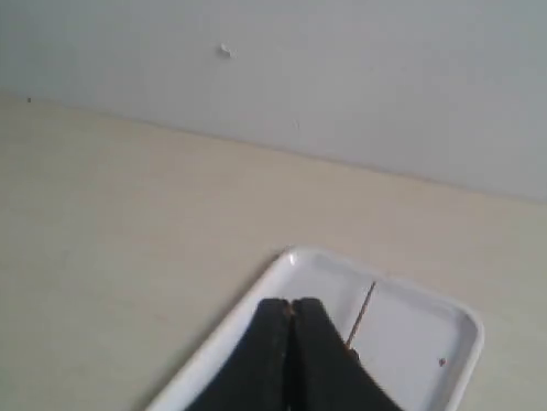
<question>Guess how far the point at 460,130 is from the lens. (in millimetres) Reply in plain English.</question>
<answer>The distance between the lens and the point at 460,130 is 511 millimetres.</answer>
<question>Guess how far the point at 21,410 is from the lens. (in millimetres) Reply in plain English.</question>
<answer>The distance between the lens and the point at 21,410 is 430 millimetres.</answer>
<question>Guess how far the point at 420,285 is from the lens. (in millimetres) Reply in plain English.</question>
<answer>The distance between the lens and the point at 420,285 is 462 millimetres.</answer>
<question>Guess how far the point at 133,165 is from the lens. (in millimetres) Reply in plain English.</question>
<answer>The distance between the lens and the point at 133,165 is 654 millimetres.</answer>
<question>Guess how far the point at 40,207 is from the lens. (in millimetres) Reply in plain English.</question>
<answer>The distance between the lens and the point at 40,207 is 615 millimetres.</answer>
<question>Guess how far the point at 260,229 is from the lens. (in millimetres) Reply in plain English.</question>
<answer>The distance between the lens and the point at 260,229 is 546 millimetres.</answer>
